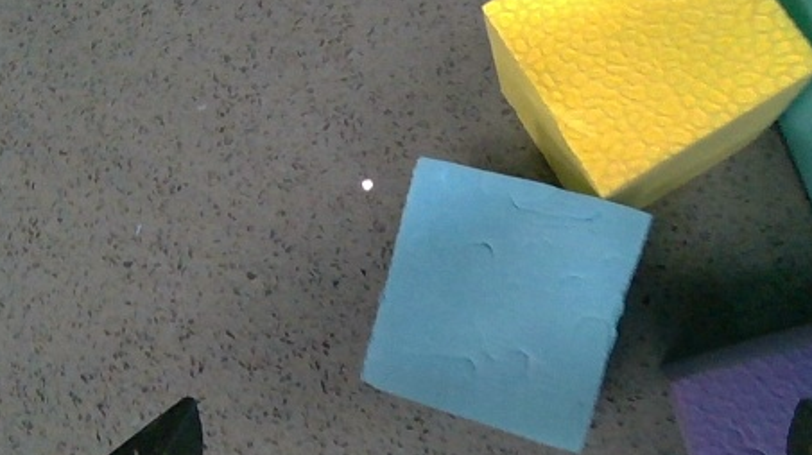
what's the in-plane offset to the yellow cube from the tool tip's line
44 millimetres right / 27 millimetres up

hmm, the marked blue block at [511, 273]... left of my hand or right?
right

If the gripper moves 42 millimetres in the direction it points, is it still short of the marked blue block at [511, 273], or not?
yep

Would the hand remain short of the yellow cube following a 200 millimetres forward move along its axis?
nope

